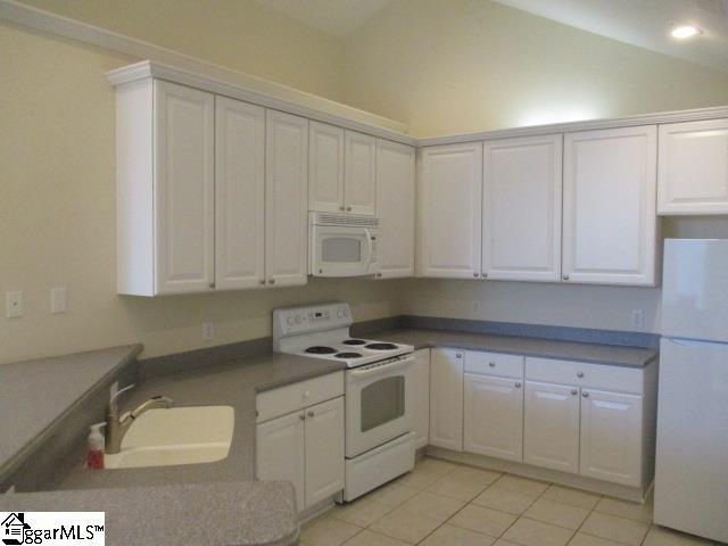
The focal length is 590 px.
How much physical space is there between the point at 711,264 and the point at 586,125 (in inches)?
48.7

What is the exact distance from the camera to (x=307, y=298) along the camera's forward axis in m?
4.07

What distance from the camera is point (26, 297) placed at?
100 inches

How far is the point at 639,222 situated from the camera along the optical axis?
3.64m

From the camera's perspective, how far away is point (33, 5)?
2.68m

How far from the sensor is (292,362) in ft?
11.2

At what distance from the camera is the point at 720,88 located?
3621mm

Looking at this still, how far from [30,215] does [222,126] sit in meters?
0.98

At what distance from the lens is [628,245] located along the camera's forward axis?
145 inches

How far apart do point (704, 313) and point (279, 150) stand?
7.95ft

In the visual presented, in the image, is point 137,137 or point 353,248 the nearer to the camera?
point 137,137

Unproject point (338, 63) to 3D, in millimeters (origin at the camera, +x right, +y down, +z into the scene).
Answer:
(-213, -1749, 4945)

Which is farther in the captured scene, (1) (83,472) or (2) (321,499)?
(2) (321,499)

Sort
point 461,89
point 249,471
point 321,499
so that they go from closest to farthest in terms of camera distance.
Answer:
point 249,471
point 321,499
point 461,89

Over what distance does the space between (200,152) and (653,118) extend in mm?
2646

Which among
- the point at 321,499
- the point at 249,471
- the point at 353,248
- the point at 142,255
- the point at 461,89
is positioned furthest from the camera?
the point at 461,89

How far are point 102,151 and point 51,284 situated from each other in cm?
67

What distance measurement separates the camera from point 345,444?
11.2ft

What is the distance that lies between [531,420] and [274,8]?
332cm

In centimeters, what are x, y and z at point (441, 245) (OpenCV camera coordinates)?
(58, -21, 445)

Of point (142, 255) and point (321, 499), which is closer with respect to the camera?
point (142, 255)

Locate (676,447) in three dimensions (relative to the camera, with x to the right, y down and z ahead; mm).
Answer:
(1665, 931, 3164)

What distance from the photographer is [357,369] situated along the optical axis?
3.47 m
